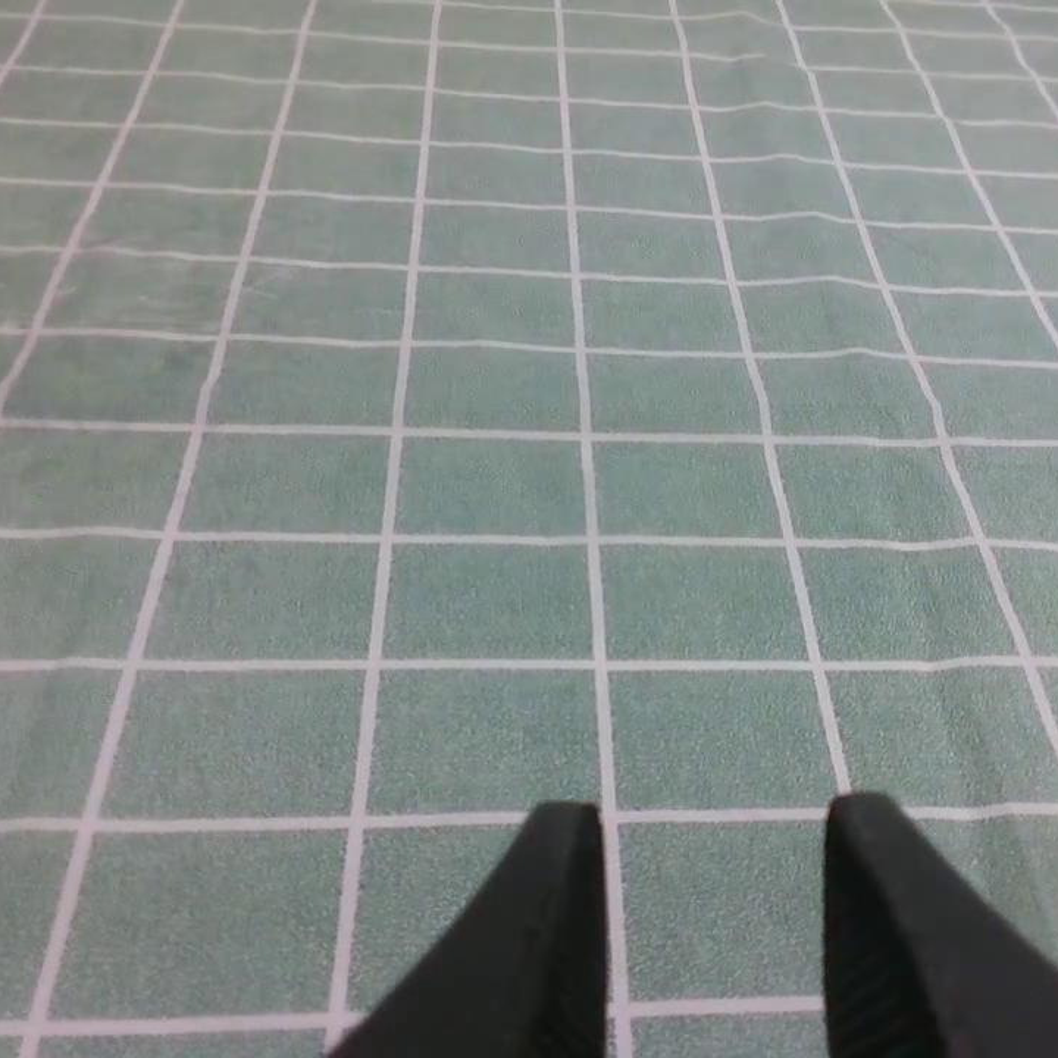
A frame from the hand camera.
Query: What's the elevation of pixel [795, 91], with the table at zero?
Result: 0.0 cm.
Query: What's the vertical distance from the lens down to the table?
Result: 21.8 cm.
